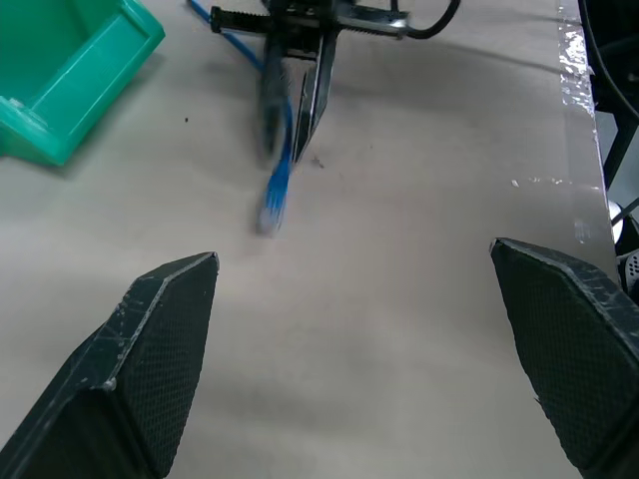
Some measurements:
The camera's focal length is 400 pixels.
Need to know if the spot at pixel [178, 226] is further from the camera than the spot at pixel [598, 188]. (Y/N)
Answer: N
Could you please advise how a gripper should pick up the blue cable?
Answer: Grip it gently near its connector end, without pulling hard or sharply bending the cable.
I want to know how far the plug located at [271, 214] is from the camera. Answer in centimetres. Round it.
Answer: about 20 cm
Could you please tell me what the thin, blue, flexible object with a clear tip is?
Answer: A network cable
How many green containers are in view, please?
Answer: Just one
